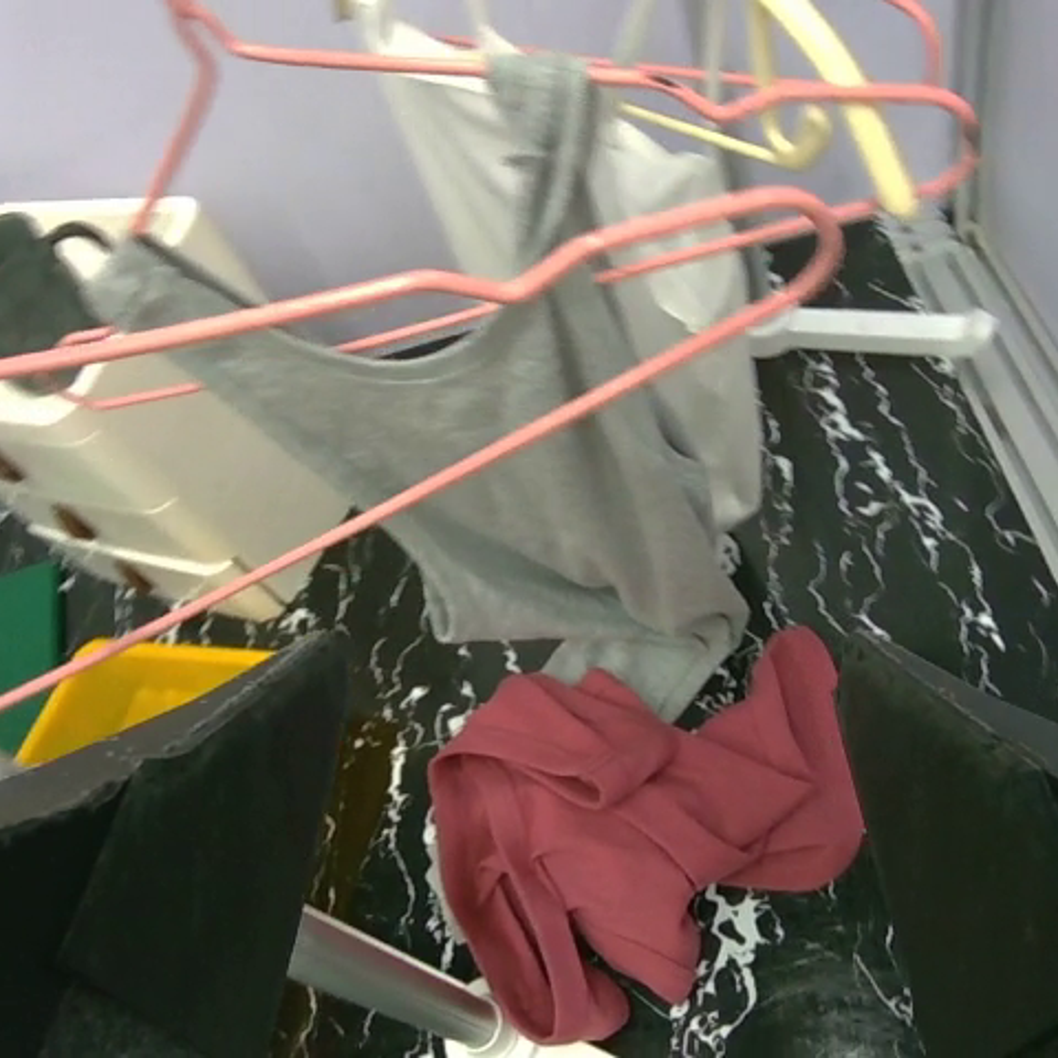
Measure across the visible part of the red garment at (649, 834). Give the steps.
Actual size ≈ 18.6 cm
Edges: (624, 686), (677, 1001)
Size in the image = √((677 - 624)² + (1001 - 686)²) = 319 px
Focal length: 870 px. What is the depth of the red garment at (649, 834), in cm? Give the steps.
Depth = focal length · actual size / size in the image = 870 · 18.6 / 319 = 50.7 cm
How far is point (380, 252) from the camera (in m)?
0.831
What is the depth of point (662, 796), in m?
0.494
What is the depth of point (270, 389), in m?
0.361
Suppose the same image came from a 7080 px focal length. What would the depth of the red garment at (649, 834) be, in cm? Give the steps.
Depth = focal length · actual size / size in the image = 7080 · 18.6 / 319 = 412.8 cm
